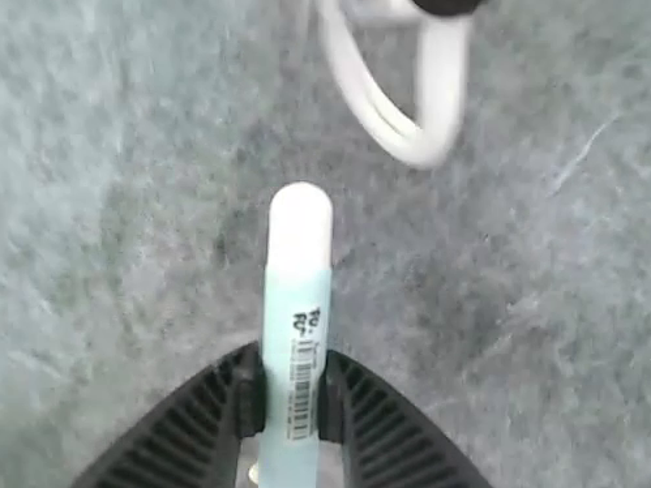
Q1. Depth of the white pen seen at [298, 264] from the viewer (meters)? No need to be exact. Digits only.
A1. 0.12

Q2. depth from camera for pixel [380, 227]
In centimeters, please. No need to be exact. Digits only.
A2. 22

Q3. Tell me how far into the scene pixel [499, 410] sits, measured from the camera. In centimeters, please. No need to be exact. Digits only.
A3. 22

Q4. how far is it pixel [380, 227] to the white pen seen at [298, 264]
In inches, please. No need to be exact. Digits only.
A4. 4

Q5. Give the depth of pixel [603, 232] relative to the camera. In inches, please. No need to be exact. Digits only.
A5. 9

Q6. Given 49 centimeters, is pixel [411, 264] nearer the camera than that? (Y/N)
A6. Y

